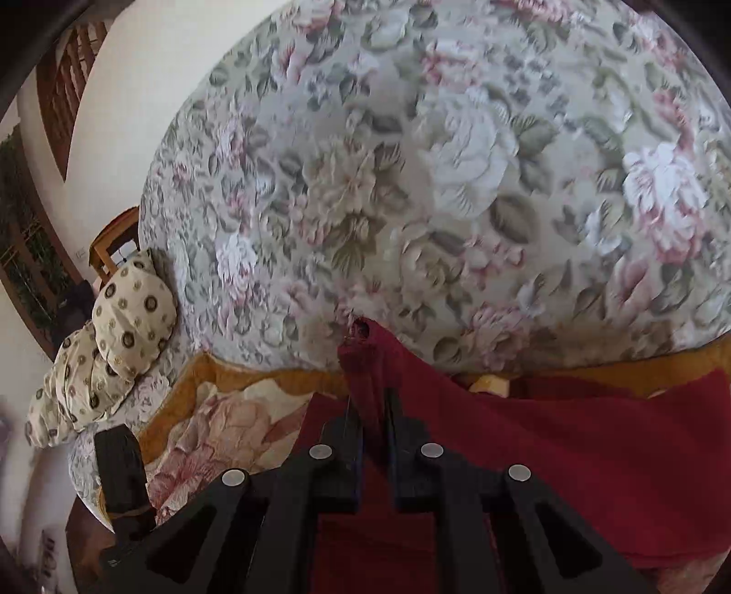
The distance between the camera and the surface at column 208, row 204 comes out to 40.8 centimeters.
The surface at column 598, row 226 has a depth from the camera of 18.4 centimeters.
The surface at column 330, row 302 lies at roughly 35.4 centimeters from the camera.
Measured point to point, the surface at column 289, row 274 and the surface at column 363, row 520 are 31.4 centimeters apart.
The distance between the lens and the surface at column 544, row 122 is 17.5 centimeters.
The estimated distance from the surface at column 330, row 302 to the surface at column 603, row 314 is 31.7 centimeters.
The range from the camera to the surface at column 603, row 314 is 20.6 centimeters.
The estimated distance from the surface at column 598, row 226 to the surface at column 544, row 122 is 11.1 centimeters.
